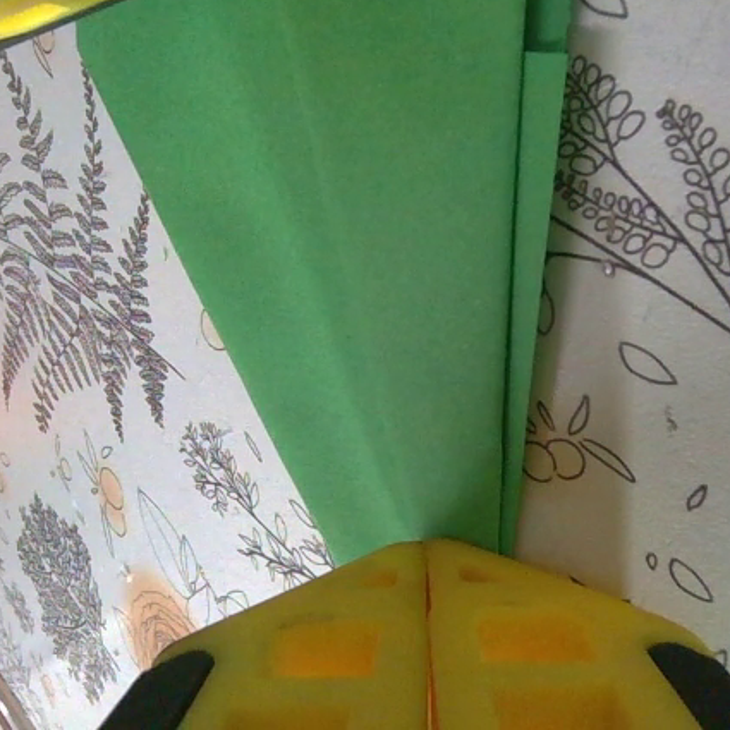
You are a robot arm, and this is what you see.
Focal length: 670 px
Operator: How much space is there between your fingertips and the green paper at 315,95?
Robot: Approximately 65 millimeters
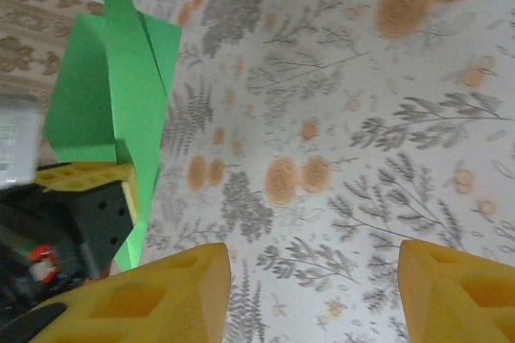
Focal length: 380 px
Operator: How much space is there between your fingertips and the creased bright green paper plane at 127,112?
Robot: Approximately 200 millimeters
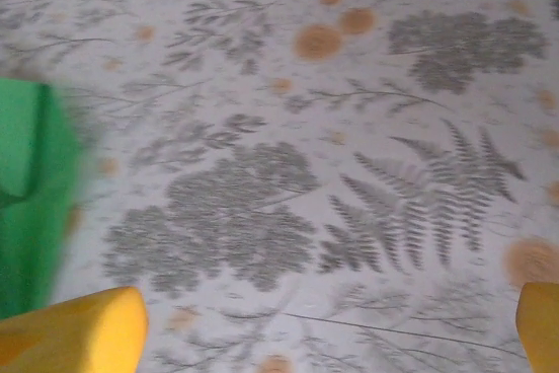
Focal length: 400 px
Operator: How much space is there between your fingertips and the green paper at 38,147?
Robot: Approximately 307 millimeters
